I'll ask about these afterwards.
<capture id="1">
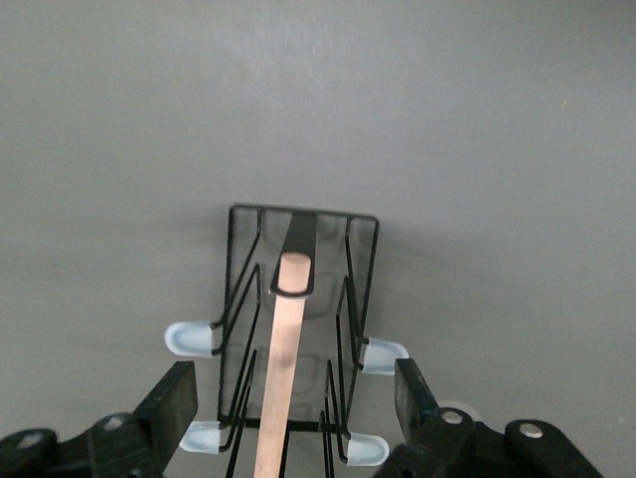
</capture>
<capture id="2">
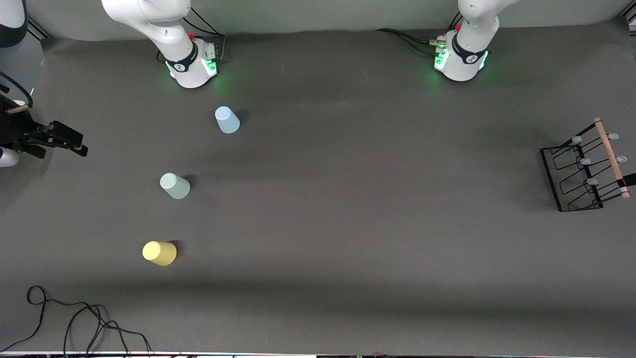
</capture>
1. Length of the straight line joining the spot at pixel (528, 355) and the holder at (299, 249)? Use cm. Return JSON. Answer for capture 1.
{"result_cm": 30.8}
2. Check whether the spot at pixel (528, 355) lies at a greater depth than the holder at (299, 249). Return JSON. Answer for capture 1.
{"result": true}
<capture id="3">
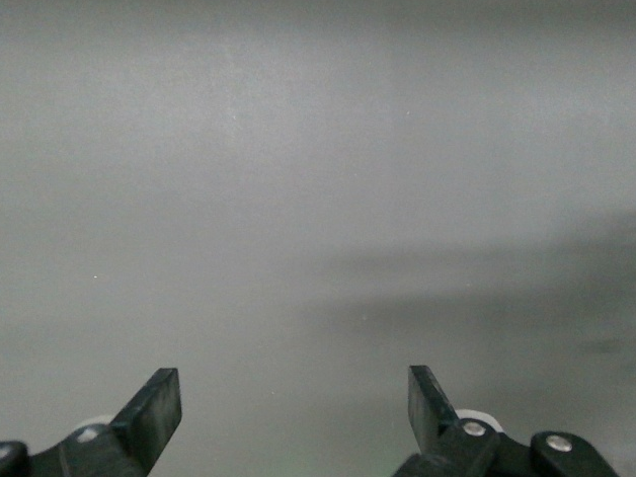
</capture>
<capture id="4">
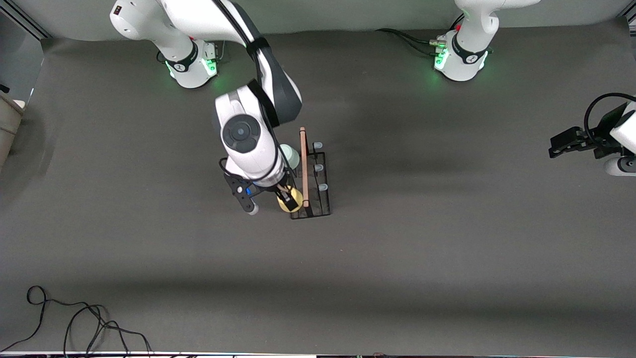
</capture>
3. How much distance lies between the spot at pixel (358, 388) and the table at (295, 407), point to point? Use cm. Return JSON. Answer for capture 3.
{"result_cm": 10.3}
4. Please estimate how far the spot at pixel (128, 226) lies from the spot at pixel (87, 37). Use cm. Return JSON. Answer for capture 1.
{"result_cm": 15.5}
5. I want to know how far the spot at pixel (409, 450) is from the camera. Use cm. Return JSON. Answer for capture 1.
{"result_cm": 8.9}
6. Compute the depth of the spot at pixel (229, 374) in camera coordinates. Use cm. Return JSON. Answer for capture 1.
{"result_cm": 38.3}
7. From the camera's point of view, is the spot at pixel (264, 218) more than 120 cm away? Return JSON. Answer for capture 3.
{"result": false}
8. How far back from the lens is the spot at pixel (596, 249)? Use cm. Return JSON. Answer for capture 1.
{"result_cm": 35.4}
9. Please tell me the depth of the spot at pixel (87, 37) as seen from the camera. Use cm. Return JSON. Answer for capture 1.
{"result_cm": 30.6}
